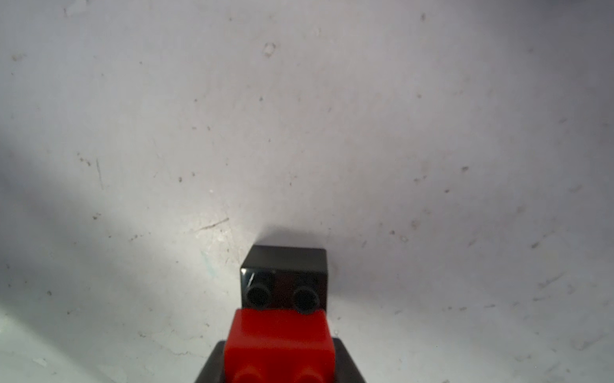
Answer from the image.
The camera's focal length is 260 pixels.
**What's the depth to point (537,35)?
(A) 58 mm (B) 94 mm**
B

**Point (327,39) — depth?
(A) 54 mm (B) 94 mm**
B

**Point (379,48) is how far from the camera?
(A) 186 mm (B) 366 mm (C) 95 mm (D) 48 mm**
C

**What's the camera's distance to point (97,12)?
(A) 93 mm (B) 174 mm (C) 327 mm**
A

